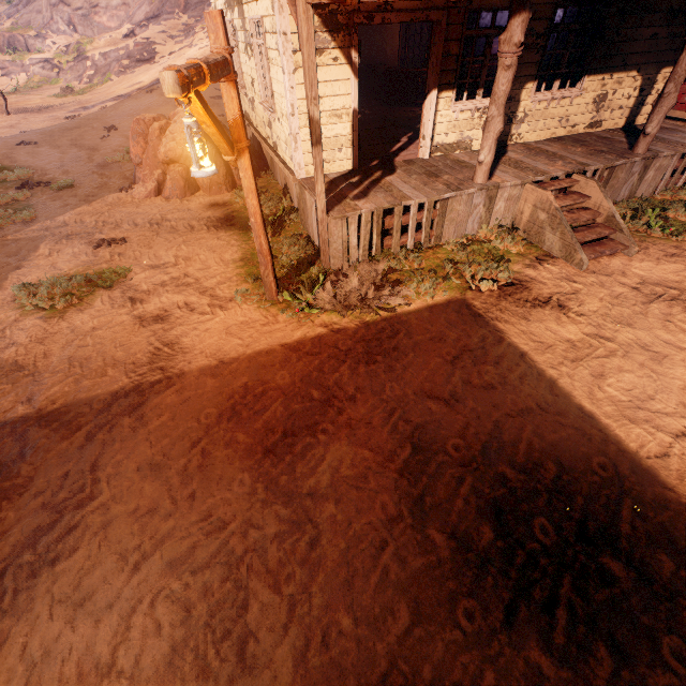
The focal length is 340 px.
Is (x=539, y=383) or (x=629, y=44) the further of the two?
(x=629, y=44)

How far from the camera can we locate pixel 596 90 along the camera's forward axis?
7.91 m

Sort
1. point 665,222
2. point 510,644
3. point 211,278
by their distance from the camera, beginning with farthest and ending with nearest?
point 665,222, point 211,278, point 510,644

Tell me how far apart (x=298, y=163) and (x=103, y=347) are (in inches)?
185

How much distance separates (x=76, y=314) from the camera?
18.0ft

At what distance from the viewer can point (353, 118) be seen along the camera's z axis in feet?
21.0

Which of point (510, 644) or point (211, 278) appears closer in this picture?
point (510, 644)

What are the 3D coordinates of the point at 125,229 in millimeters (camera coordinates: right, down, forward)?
(-4894, -2550, 7734)

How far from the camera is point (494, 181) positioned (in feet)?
20.7

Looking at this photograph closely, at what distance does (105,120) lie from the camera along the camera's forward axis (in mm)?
15688

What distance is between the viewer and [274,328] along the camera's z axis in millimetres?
5082

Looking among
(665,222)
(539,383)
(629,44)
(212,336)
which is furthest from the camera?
(629,44)

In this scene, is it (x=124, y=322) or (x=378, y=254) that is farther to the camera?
(x=378, y=254)

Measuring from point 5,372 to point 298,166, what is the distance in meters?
5.69

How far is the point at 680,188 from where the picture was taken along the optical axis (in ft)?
27.0

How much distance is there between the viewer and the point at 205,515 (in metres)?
3.19

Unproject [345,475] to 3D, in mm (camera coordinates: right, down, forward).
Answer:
(27, 1319, 3418)

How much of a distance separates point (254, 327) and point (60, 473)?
274 centimetres

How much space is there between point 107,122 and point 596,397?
20.7 meters

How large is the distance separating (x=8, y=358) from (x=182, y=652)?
466cm

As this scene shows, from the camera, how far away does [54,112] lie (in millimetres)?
18156

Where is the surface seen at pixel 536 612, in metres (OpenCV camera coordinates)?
(1.47, 2.05, 2.61)

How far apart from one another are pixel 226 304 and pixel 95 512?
3.25m
